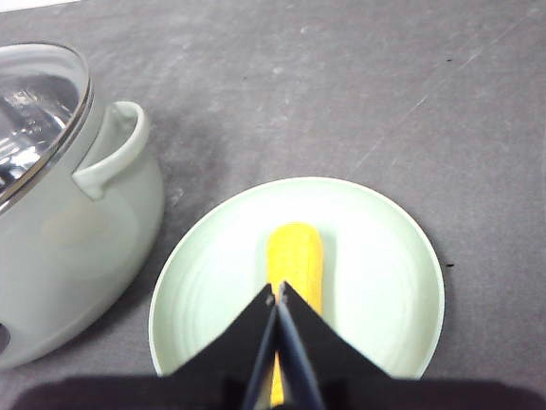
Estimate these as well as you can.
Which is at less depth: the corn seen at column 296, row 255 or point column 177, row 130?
the corn seen at column 296, row 255

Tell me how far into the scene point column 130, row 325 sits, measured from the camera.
33.3 cm

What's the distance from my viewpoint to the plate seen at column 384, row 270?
30.3 cm

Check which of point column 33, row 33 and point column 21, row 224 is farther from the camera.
point column 33, row 33

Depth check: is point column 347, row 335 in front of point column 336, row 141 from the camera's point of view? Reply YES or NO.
YES

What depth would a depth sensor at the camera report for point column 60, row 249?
27.0 cm

